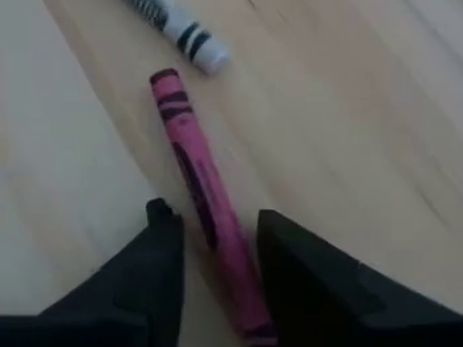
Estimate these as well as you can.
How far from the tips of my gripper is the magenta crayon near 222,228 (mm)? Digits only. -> 6
